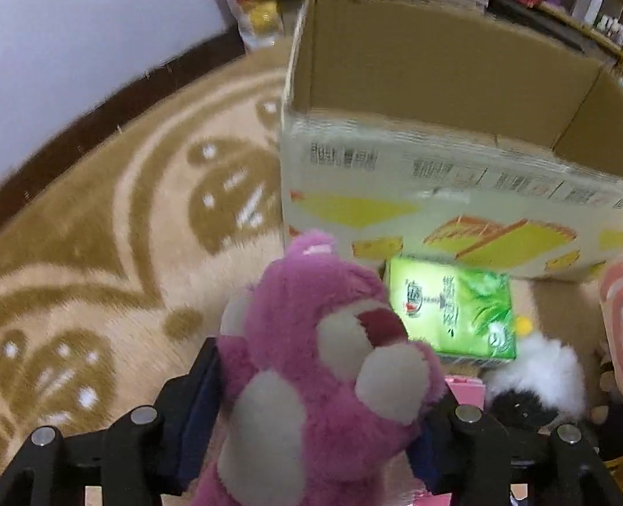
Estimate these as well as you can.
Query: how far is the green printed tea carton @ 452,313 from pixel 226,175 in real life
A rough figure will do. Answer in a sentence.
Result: The distance is about 18 cm.
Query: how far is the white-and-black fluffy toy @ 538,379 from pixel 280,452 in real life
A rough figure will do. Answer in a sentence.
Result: The distance is about 14 cm.
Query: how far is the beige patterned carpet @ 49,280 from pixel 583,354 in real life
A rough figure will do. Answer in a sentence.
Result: The distance is about 38 cm.
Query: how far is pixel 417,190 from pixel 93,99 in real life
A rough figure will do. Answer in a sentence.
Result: The distance is about 106 cm.
